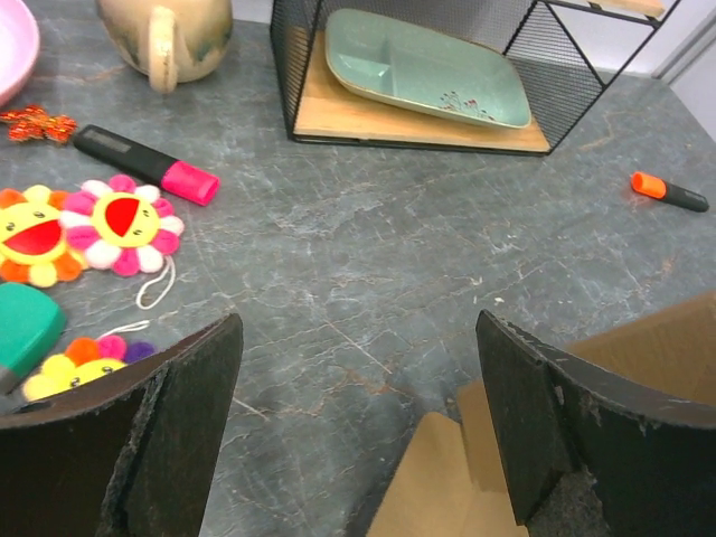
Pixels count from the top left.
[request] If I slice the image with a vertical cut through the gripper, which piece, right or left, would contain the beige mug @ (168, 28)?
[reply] left
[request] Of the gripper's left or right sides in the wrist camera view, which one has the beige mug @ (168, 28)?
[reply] left
